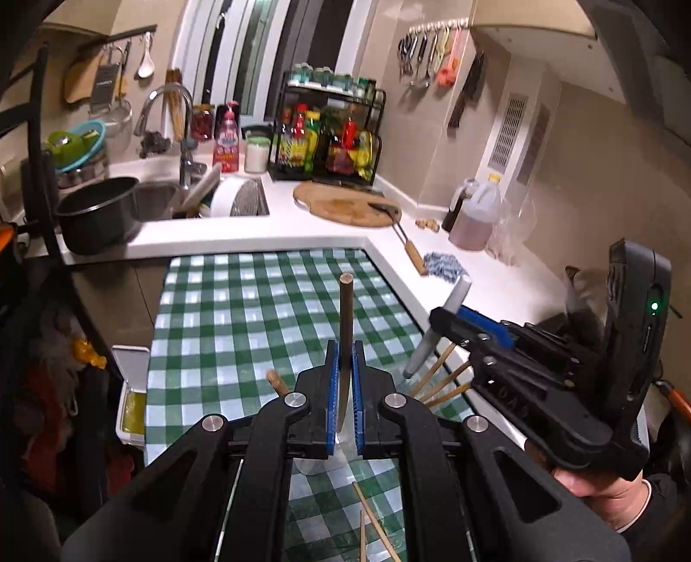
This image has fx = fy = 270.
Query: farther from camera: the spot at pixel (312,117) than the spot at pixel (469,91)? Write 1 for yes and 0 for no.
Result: 1
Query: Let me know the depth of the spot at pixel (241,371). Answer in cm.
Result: I'd estimate 35.7cm.
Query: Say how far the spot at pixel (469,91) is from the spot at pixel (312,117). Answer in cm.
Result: Straight line: 56.3cm.
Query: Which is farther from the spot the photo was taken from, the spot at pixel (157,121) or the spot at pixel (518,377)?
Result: That would be the spot at pixel (157,121).
